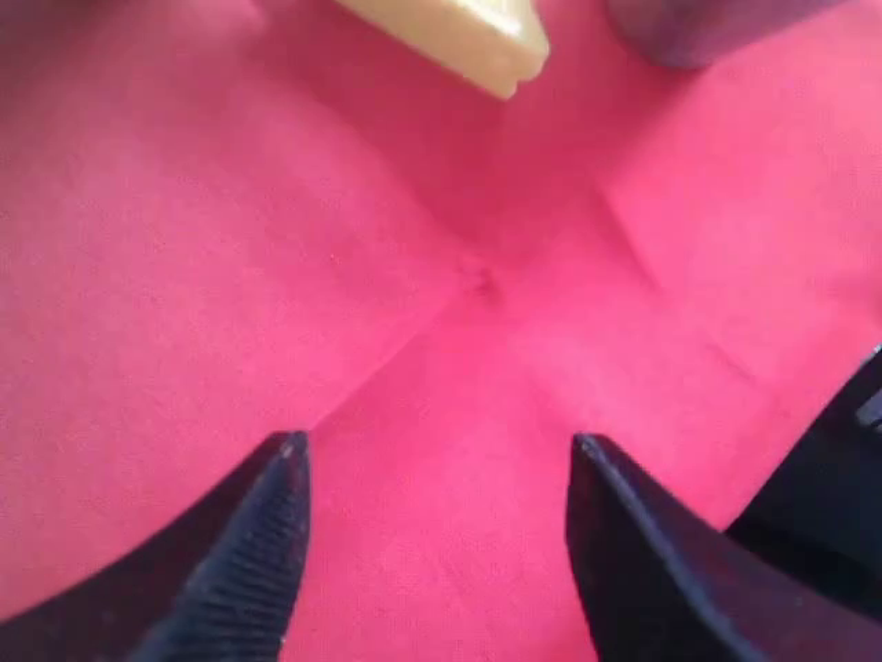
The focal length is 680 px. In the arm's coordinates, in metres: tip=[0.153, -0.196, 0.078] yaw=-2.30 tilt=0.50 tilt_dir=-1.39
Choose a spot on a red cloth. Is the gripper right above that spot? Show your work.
Red cloth: pixel (270, 224)
Where the gripper would land: (358, 419)
Error right in the image ~ -0.024 m
Error up in the image ~ 0.057 m
Image right, in the arm's axes = (cos(yaw), sin(yaw)) = (cos(-2.30), sin(-2.30)) = (-0.666, -0.746)
Image up, in the arm's axes = (-sin(yaw), cos(yaw)) = (0.746, -0.666)
Move = error right * image right + error up * image up = -0.024 * (-0.666, -0.746) + 0.057 * (0.746, -0.666) = (0.059, -0.020) m
Target = tip + move = (0.153, -0.196) + (0.059, -0.020) = (0.212, -0.216) m
Distance to move = sqrt(0.059**2 + (-0.020)**2) = 0.062 m
Lined up (within 0.02 m)? 0.062 >= 0.02, so no
